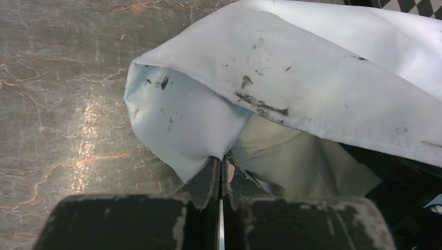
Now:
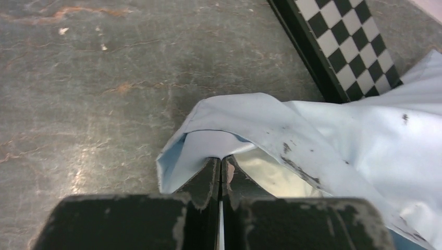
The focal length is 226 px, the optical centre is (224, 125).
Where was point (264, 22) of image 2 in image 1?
out of view
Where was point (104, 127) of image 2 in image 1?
[115, 55]
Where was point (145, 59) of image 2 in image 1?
out of view
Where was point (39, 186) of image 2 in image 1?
[43, 122]
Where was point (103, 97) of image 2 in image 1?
[113, 16]
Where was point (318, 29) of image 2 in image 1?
out of view
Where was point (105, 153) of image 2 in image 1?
[117, 86]
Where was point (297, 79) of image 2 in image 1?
hidden
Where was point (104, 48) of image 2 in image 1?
out of view
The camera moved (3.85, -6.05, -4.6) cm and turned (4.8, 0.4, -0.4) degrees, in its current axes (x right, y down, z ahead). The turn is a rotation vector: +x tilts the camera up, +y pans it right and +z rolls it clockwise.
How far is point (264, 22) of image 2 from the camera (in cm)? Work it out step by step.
Same point in image 1: out of view, so can't triangulate
Depth by eye ≈ 38.0 cm
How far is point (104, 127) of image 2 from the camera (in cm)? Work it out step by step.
Same point in image 1: (115, 55)
Lens distortion: small
With the camera's turn undone = (115, 55) rotated by (-4.8, -0.4, 0.4) degrees = (116, 74)
Shift in y = 74 - 127 = -53 px
Pixels from centre = 74 - 125 = -51 px
Depth = (focal length · move down - pixels from centre · move ahead) / shift = (226 · (-6.05) - (-51) · (-4.6)) / (-53) = (-1367.3 - 234.6) / (-53) = -1601.9 / (-53) = 30.2 cm
